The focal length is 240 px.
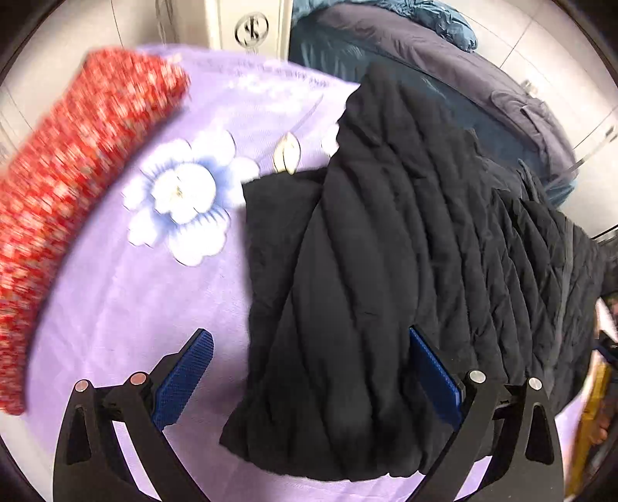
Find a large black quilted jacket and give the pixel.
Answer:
[386,270]

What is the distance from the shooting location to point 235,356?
15.4 centimetres

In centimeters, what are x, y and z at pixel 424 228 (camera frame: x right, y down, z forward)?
(6.5, -1.8, 12.3)

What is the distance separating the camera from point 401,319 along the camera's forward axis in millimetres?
105

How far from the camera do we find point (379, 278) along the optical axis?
0.353ft

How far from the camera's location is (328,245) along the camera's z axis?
4.58 inches

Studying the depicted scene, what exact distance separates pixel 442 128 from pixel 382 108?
0.043 metres

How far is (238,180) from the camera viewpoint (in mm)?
195

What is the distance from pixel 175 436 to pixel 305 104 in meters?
0.361

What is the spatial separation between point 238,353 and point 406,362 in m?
0.113

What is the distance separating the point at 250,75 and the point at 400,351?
14.32 inches

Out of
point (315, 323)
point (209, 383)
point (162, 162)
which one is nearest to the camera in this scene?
point (315, 323)

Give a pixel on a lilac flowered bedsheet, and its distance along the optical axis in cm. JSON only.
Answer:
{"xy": [135, 301], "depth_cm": 15.3}

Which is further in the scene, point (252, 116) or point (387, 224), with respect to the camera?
point (252, 116)

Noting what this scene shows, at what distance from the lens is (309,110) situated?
23.8 centimetres

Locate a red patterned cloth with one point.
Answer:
(77,185)

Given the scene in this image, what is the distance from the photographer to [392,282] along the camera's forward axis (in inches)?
4.29

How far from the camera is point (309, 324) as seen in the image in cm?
10.5

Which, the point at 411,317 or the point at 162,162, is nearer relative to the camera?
the point at 411,317

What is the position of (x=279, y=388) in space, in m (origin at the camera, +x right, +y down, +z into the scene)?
(-0.014, 0.062, 0.102)
